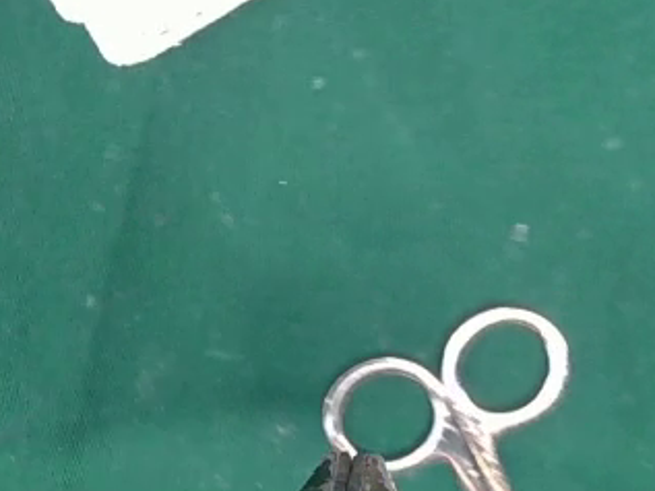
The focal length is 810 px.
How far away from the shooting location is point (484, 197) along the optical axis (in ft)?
0.510

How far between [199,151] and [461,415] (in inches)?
3.03

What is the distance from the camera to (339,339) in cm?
16.3

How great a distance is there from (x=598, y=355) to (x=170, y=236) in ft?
0.301

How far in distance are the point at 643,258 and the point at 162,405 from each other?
0.338 ft

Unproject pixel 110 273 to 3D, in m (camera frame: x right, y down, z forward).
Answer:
(-0.041, 0.006, 0.156)

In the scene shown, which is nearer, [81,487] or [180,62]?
[180,62]

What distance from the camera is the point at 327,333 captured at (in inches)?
6.39

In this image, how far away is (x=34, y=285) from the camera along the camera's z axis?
15.6cm

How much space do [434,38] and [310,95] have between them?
2.4 centimetres

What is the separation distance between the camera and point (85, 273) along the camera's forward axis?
156mm

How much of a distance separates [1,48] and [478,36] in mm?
82

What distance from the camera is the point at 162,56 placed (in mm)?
145

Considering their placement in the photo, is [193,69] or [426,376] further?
[426,376]

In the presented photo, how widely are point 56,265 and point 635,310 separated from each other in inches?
4.56

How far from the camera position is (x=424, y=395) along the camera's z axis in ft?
0.551

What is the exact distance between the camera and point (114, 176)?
0.150 metres

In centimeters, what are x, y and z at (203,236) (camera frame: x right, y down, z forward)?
(-2.3, -0.1, 15.5)

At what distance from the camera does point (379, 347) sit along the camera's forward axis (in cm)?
16.4

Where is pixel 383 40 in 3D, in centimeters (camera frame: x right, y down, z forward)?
(1.0, -3.6, 14.6)

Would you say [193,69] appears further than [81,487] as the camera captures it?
No
